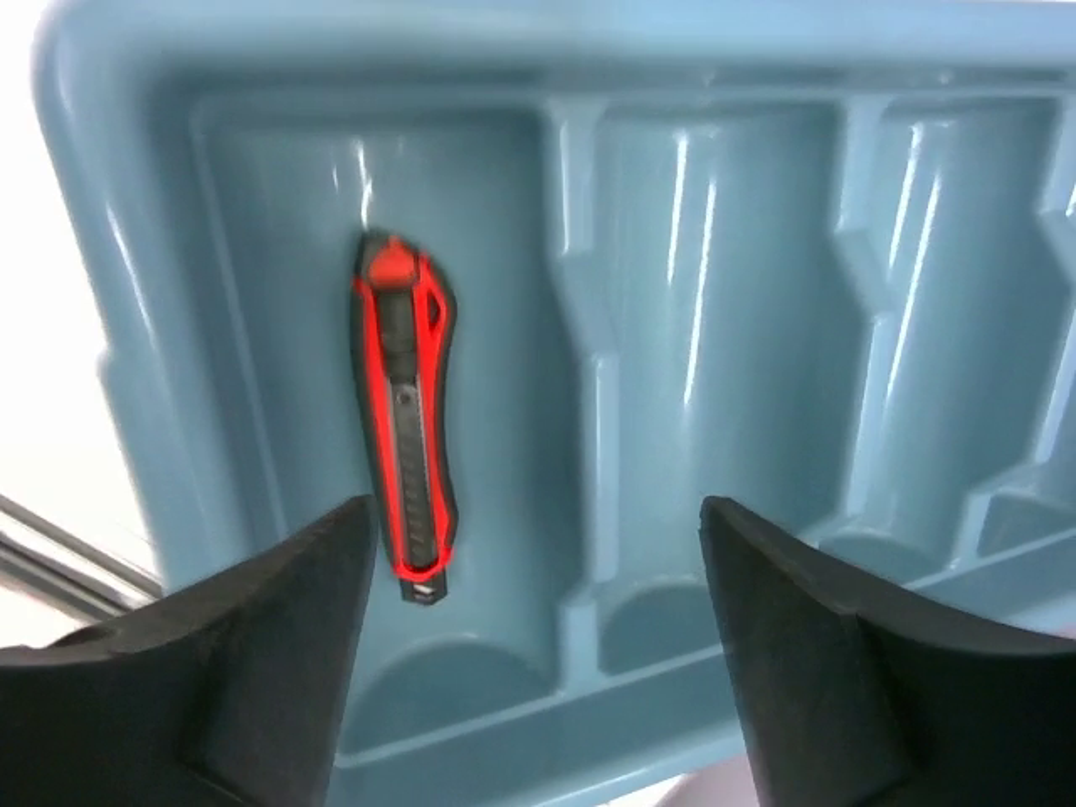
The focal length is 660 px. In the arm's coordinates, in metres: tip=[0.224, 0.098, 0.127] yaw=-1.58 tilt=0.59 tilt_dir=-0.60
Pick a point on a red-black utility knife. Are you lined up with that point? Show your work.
Red-black utility knife: at (400, 301)
Going straight down, the gripper lands at: (431, 367)
Offset right in the image ≈ -0.009 m
Offset up in the image ≈ 0.027 m
Image right, in the arm's axes = (cos(yaw), sin(yaw)) = (cos(-1.58), sin(-1.58)) = (-0.009, -1.000)
Image up, in the arm's axes = (-sin(yaw), cos(yaw)) = (1.000, -0.009)
Move = offset right × image right + offset up × image up = -0.009 × (-0.009, -1.000) + 0.027 × (1.000, -0.009) = (0.027, 0.009) m
Target = tip + move = (0.224, 0.098) + (0.027, 0.009) = (0.251, 0.107) m
Distance to move = √(0.027² + 0.009²) = 0.028 m
Lined up (within 0.02 m)? 0.028 ≥ 0.02, so no
